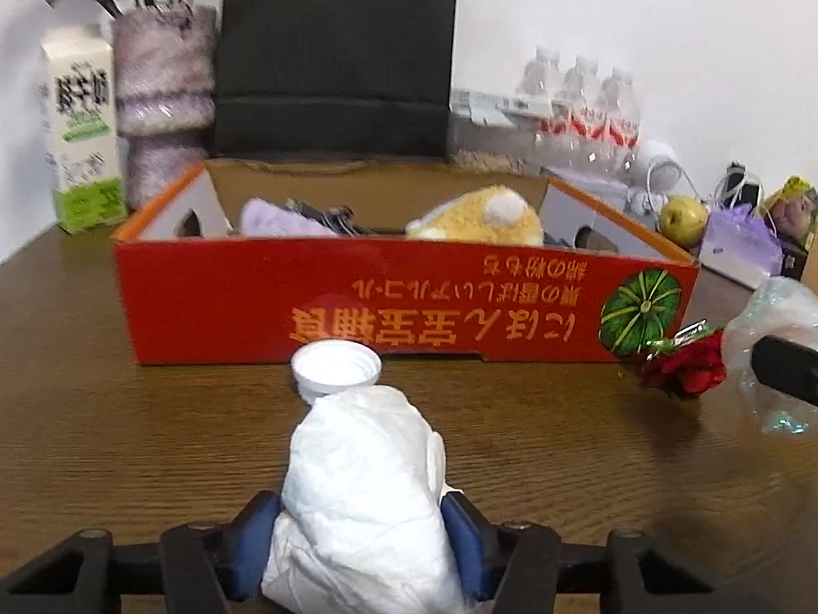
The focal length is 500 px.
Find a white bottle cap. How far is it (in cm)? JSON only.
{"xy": [336, 369], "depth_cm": 22.7}
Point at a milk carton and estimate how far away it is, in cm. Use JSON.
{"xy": [82, 140], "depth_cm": 42.0}
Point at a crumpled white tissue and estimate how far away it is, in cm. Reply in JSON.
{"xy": [365, 504], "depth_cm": 12.6}
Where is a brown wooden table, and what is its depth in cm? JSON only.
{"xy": [28, 416], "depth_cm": 21.3}
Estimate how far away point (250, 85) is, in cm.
45.9
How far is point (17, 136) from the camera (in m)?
0.523
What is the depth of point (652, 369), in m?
0.266
